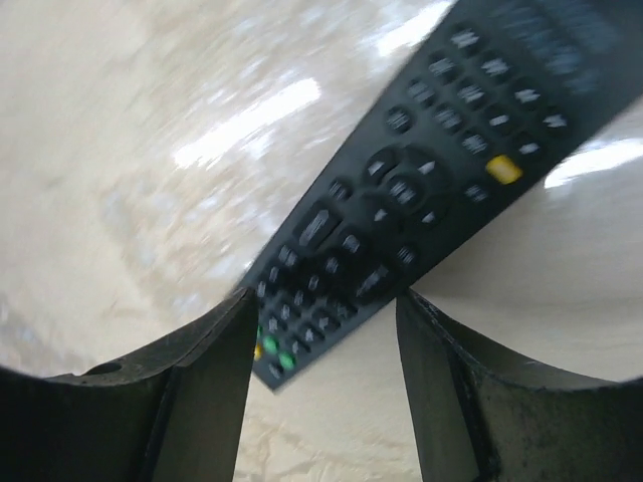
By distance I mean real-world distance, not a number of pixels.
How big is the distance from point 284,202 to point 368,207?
0.044m

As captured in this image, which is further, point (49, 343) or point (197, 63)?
point (49, 343)

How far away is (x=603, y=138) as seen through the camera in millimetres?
111

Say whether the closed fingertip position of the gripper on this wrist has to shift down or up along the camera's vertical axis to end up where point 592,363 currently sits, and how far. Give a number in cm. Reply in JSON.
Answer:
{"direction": "down", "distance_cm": 2.4}

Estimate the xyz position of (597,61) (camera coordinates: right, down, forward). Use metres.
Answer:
(0.061, -0.042, 0.088)

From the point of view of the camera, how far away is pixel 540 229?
12.8 cm

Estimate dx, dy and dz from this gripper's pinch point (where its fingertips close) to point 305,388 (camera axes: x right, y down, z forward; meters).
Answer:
(-0.010, 0.053, 0.049)

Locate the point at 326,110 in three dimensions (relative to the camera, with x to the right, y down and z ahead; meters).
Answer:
(-0.001, -0.047, 0.136)

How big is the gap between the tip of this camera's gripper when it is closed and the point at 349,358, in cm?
4.6

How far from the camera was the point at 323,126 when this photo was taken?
13.9 cm

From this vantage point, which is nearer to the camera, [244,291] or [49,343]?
[244,291]

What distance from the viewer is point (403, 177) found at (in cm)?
11.7

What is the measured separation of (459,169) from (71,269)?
0.222 m

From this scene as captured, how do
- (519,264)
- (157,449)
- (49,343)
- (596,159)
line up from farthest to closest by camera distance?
(49,343), (519,264), (596,159), (157,449)

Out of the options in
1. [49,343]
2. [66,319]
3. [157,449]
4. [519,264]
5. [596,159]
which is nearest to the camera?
[157,449]

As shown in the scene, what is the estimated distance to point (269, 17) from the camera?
129 mm

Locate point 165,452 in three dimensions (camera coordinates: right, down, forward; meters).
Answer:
(-0.028, 0.035, 0.066)

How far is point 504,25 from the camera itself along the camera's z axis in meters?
0.092

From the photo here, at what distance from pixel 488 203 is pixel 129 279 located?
18.6cm

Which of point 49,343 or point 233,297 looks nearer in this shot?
point 233,297

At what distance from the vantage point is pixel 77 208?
0.665ft

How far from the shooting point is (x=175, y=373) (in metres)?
0.071

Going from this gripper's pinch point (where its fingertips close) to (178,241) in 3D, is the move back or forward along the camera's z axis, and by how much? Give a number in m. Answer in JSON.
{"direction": "forward", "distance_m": 0.038}

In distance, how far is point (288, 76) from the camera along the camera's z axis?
136 millimetres

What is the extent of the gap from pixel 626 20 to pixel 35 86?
8.66 inches

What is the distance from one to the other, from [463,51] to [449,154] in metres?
0.026

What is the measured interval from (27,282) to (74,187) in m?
0.099
